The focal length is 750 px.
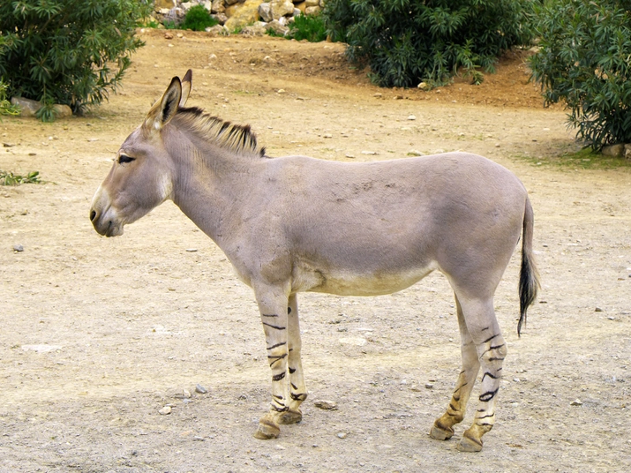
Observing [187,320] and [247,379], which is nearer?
[247,379]

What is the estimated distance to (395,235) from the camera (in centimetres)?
437

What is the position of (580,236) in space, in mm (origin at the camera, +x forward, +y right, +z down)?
(9170, 3233, 5)

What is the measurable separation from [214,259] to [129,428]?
3716 mm

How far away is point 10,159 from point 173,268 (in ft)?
17.5

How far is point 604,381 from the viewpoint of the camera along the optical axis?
551 centimetres

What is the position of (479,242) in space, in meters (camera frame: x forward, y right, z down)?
(4.26, 0.93, 0.03)

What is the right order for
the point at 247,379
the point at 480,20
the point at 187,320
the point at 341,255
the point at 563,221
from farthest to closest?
1. the point at 480,20
2. the point at 563,221
3. the point at 187,320
4. the point at 247,379
5. the point at 341,255

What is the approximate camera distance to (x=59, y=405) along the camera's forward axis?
5025 millimetres

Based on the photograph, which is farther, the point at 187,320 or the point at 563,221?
the point at 563,221

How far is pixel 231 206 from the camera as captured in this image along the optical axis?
4689mm

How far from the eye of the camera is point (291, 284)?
4.61 m

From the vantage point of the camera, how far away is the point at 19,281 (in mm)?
7462

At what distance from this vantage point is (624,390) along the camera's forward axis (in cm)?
537

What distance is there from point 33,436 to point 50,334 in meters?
1.79

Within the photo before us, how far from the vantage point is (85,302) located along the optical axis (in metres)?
7.04

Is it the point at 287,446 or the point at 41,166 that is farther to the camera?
the point at 41,166

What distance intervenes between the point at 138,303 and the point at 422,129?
9.87 metres

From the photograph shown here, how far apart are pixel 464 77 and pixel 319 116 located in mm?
5773

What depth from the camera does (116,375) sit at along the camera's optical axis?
5551mm

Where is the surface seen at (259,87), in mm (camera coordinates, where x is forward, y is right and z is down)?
(19457, -1461, -3848)

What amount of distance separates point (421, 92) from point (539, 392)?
50.7 feet

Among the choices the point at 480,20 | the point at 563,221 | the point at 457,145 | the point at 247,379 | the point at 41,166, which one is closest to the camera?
the point at 247,379
